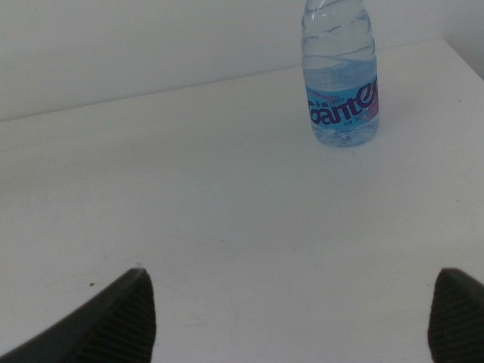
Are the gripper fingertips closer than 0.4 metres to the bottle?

Yes

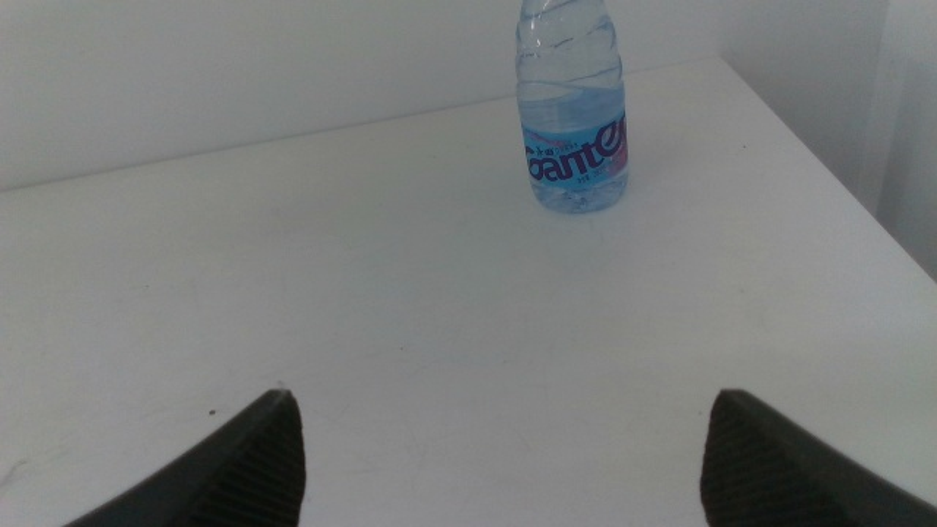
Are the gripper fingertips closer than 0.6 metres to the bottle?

Yes

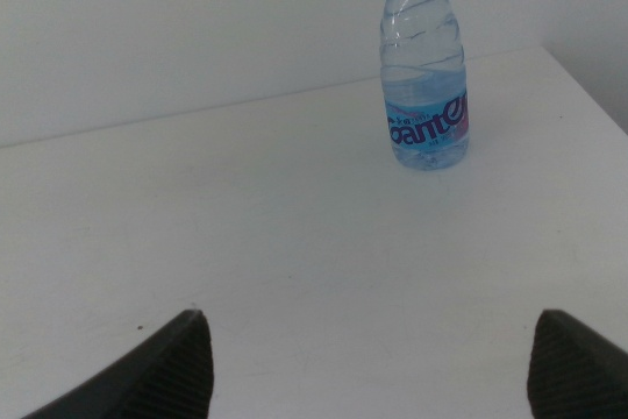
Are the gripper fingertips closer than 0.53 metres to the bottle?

Yes

